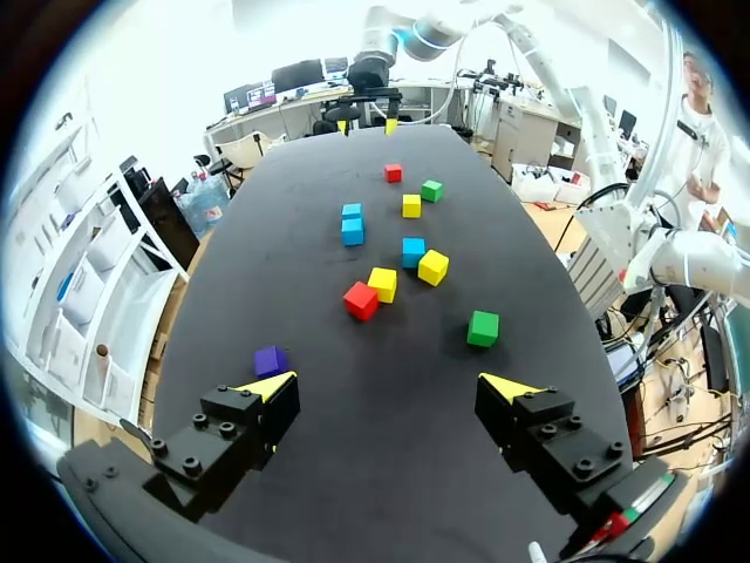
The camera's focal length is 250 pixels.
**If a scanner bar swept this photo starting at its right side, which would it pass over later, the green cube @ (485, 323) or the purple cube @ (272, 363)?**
the purple cube

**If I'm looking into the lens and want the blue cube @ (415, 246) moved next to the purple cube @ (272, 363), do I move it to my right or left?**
right

